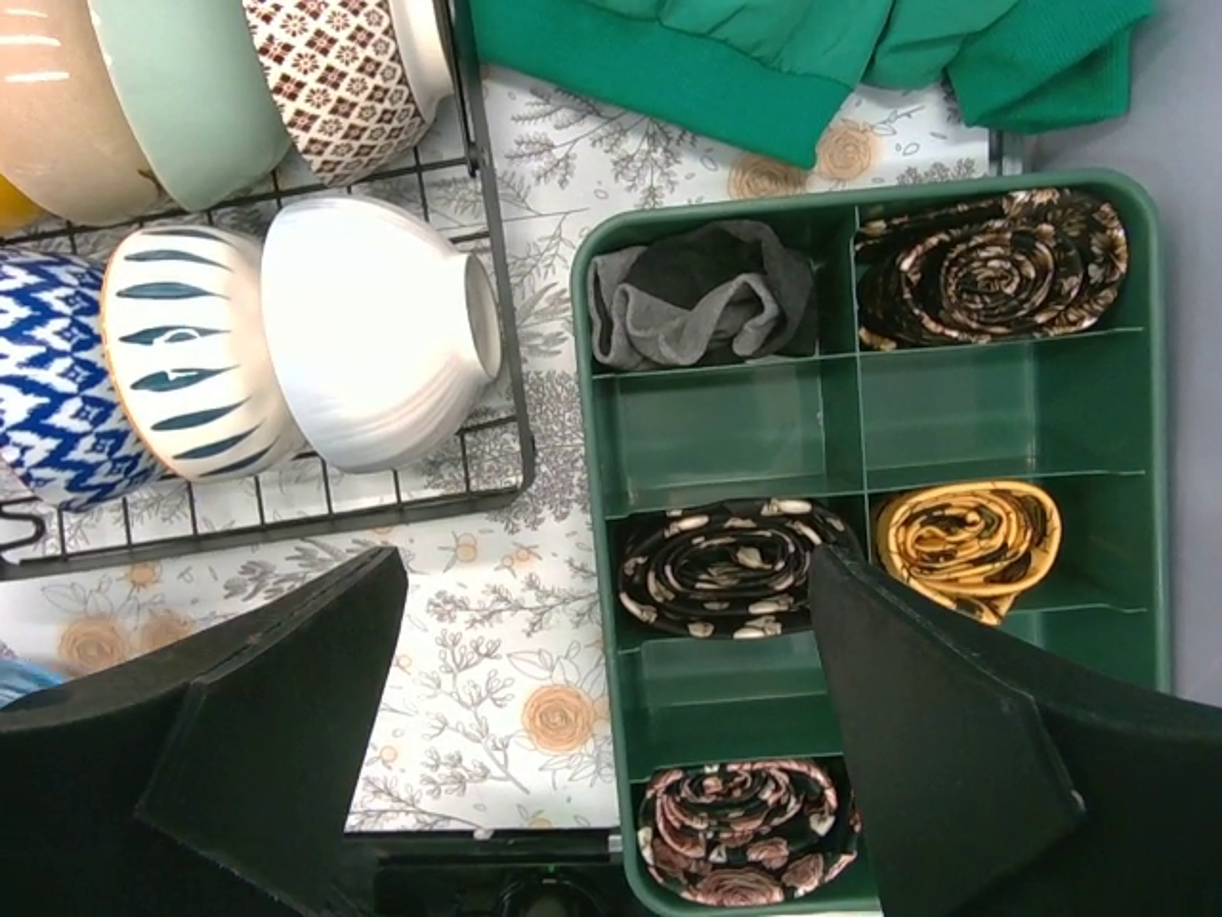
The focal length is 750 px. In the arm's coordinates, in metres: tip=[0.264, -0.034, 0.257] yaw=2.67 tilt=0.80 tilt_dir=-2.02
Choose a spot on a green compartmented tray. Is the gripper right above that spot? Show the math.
Green compartmented tray: at (594, 480)
Where the gripper would land: (623, 471)
Gap right in the image ≈ -0.010 m
Gap up in the image ≈ 0.003 m
Image right, in the arm's axes = (cos(yaw), sin(yaw)) = (cos(2.67), sin(2.67)) = (-0.891, 0.454)
Image up, in the arm's axes = (-sin(yaw), cos(yaw)) = (-0.454, -0.891)
Move = gap right · image right + gap up · image up = -0.010 · (-0.891, 0.454) + 0.003 · (-0.454, -0.891) = (0.008, -0.007) m
Goal = tip + move = (0.264, -0.034) + (0.008, -0.007) = (0.272, -0.041) m
Length of the move = √(0.008² + (-0.007)²) = 0.011 m
Lined up (within 0.02 m)? 0.011 < 0.02, so yes
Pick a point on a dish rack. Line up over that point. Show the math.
Dish rack: at (289, 522)
Where the gripper would land: (623, 471)
Gap right in the image ≈ -0.168 m
Gap up in the image ≈ -0.025 m
Image right, in the arm's axes = (cos(yaw), sin(yaw)) = (cos(2.67), sin(2.67)) = (-0.891, 0.454)
Image up, in the arm's axes = (-sin(yaw), cos(yaw)) = (-0.454, -0.891)
Move = gap right · image right + gap up · image up = -0.168 · (-0.891, 0.454) + (-0.025) · (-0.454, -0.891) = (0.161, -0.054) m
Goal = tip + move = (0.264, -0.034) + (0.161, -0.054) = (0.425, -0.088) m
Length of the move = √(0.161² + (-0.054)²) = 0.170 m
Lined up before the move (within 0.02 m)? 0.170 ≥ 0.02, so no
